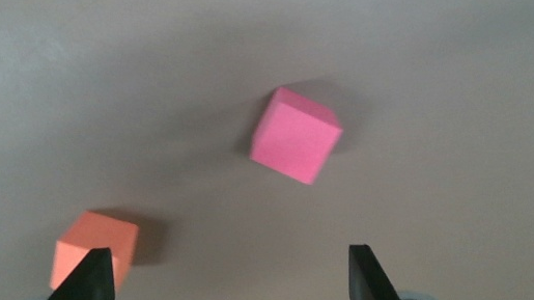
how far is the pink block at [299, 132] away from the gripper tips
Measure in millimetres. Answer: 198 mm.
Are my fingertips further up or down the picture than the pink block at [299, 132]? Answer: Down.
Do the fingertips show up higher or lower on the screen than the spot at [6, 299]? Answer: Higher.
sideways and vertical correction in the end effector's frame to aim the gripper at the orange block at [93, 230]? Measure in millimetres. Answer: 166 mm left, 107 mm down.
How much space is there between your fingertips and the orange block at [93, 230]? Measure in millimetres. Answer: 327 mm.
